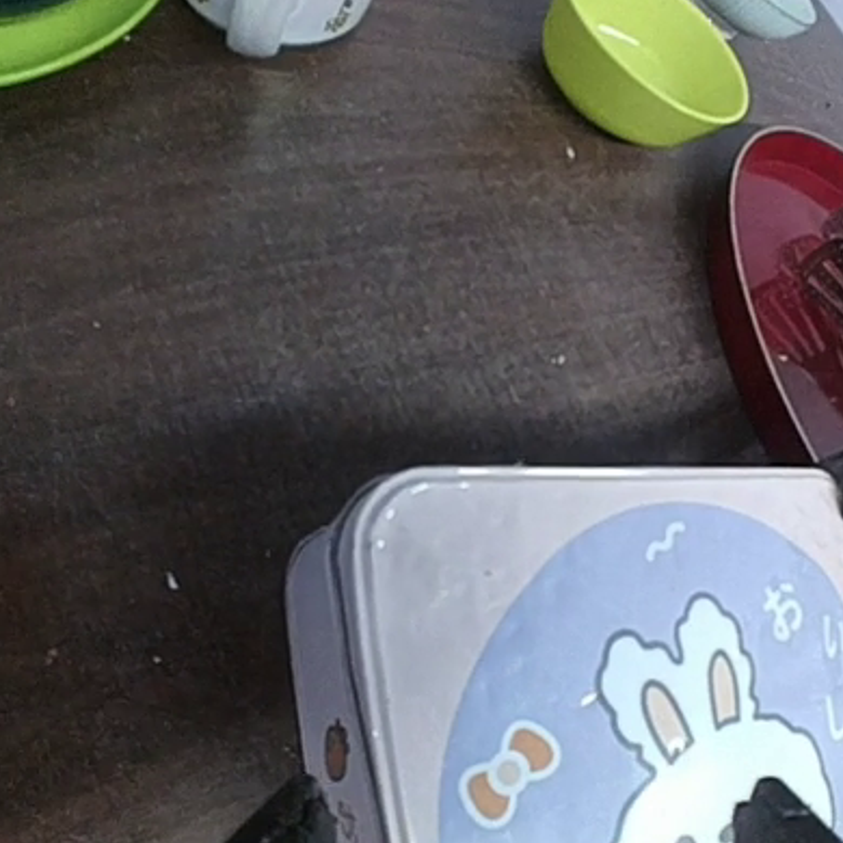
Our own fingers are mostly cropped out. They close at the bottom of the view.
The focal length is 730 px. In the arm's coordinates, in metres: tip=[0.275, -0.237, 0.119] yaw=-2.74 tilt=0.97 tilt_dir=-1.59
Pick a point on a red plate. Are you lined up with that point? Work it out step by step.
Red plate: at (792, 180)
Spot straight below the gripper: (409, 795)
Gap right in the image ≈ 0.251 m
Gap up in the image ≈ 0.340 m
Image right, in the arm's axes = (cos(yaw), sin(yaw)) = (cos(-2.74), sin(-2.74)) = (-0.920, -0.391)
Image up, in the arm's axes = (-sin(yaw), cos(yaw)) = (0.391, -0.920)
Move = gap right * image right + gap up * image up = 0.251 * (-0.920, -0.391) + 0.340 * (0.391, -0.920) = (-0.098, -0.411) m
New position = tip + move = (0.275, -0.237) + (-0.098, -0.411) = (0.177, -0.648) m
Distance to move = sqrt((-0.098)^2 + (-0.411)^2) = 0.423 m
Lined up (within 0.02 m)? 0.423 >= 0.02, so no
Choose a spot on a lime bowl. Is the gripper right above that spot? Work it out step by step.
Lime bowl: at (599, 52)
Spot straight below the gripper: (409, 795)
Gap right in the image ≈ 0.065 m
Gap up in the image ≈ 0.278 m
Image right, in the arm's axes = (cos(yaw), sin(yaw)) = (cos(-2.74), sin(-2.74)) = (-0.920, -0.391)
Image up, in the arm's axes = (-sin(yaw), cos(yaw)) = (0.391, -0.920)
Move = gap right * image right + gap up * image up = 0.065 * (-0.920, -0.391) + 0.278 * (0.391, -0.920) = (0.049, -0.281) m
New position = tip + move = (0.275, -0.237) + (0.049, -0.281) = (0.324, -0.518) m
Distance to move = sqrt(0.049^2 + (-0.281)^2) = 0.285 m
Lined up (within 0.02 m)? 0.285 >= 0.02, so no
